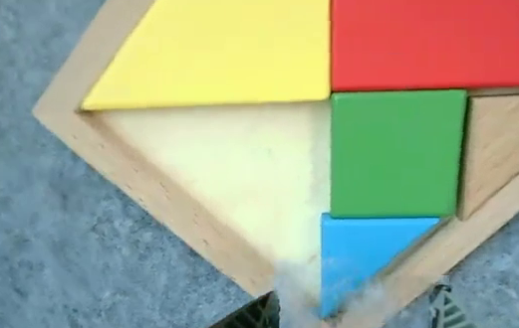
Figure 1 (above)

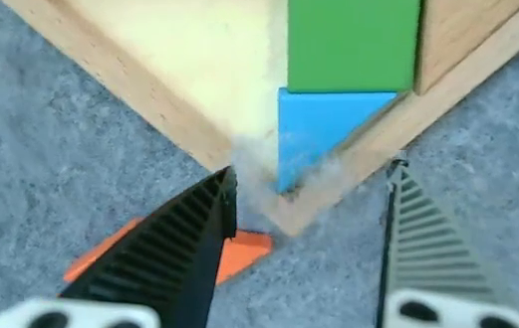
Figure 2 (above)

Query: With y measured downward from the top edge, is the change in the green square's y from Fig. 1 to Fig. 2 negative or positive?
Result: negative
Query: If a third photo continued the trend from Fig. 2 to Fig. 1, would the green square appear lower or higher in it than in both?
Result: lower
